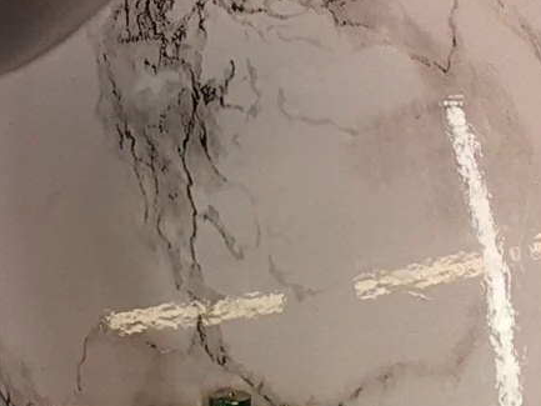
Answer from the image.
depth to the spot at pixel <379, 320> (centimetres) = 9.8
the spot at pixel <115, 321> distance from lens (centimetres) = 10.5
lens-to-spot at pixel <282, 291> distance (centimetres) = 10.2
